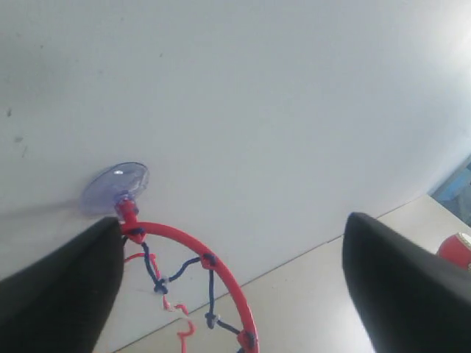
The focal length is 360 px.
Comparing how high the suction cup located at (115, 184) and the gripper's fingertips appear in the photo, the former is higher.
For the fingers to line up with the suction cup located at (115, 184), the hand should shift 6.3 cm to the left.
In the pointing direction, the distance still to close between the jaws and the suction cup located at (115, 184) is 7.0 cm.
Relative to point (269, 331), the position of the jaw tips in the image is higher.
